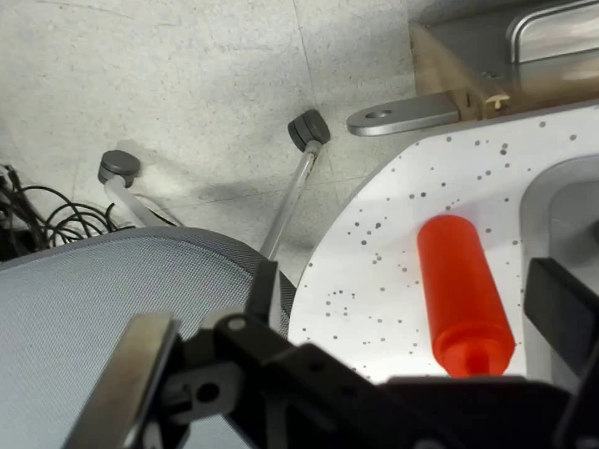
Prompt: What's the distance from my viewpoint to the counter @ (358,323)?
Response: 0.297 m

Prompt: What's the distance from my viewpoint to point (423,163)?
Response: 0.240 m

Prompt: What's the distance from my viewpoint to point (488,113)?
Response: 0.236 m

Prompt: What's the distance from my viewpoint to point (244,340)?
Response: 0.103 m

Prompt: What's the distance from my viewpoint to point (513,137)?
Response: 0.227 m

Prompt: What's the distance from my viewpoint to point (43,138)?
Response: 0.888 m

